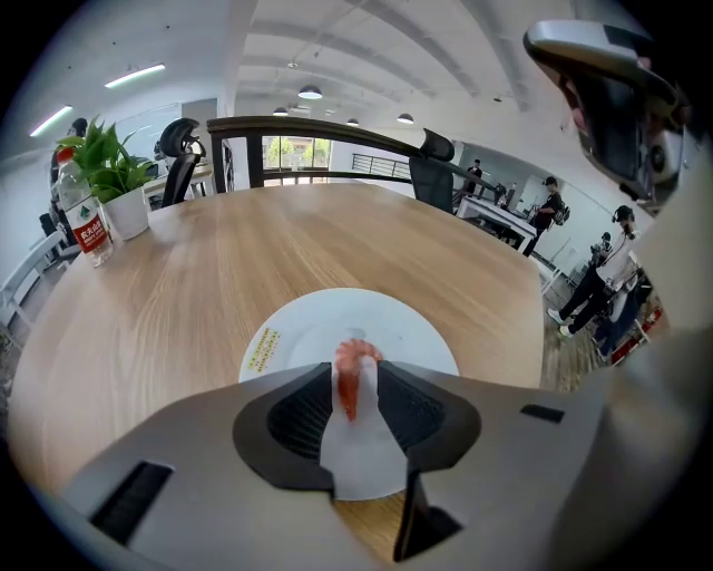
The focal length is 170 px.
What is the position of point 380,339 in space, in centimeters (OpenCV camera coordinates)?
(2.1, 4.7, 13.3)

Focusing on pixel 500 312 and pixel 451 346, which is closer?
pixel 451 346

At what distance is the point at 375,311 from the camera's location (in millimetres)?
152

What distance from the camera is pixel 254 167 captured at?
53.7 cm

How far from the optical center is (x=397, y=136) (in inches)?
200.99

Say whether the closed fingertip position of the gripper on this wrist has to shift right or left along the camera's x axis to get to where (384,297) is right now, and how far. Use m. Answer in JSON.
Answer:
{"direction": "right", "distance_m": 0.022}

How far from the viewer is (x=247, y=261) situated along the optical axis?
0.19 metres

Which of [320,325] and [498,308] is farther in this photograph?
[498,308]

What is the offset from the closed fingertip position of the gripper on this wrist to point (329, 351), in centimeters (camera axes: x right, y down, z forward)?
(-2.7, -0.1, 1.2)

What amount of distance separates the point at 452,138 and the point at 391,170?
269.9 centimetres

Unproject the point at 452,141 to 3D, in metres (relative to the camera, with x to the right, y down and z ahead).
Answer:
(3.420, -4.927, 4.303)

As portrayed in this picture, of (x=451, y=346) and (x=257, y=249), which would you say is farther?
(x=257, y=249)

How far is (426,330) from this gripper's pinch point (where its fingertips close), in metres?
0.06

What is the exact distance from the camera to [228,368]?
98 mm

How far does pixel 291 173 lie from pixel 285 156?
734.6cm

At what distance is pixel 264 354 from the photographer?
10.9 centimetres

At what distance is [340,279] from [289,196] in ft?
1.25

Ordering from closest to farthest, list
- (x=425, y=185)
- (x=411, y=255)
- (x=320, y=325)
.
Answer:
(x=320, y=325) < (x=411, y=255) < (x=425, y=185)

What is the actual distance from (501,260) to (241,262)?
519 millimetres

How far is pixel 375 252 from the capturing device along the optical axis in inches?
9.86

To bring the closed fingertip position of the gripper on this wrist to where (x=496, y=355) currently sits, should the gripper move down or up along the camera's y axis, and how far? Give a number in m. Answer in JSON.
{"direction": "down", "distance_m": 0.021}

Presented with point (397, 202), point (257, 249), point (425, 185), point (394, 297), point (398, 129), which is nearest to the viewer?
point (394, 297)

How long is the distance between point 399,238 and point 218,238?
0.32 metres

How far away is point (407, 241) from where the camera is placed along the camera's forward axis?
0.30 m

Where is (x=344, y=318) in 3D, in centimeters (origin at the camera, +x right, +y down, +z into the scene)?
(-0.8, 3.1, 14.5)

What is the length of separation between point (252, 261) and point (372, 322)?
6.51 inches

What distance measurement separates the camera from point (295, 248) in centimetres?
23.0
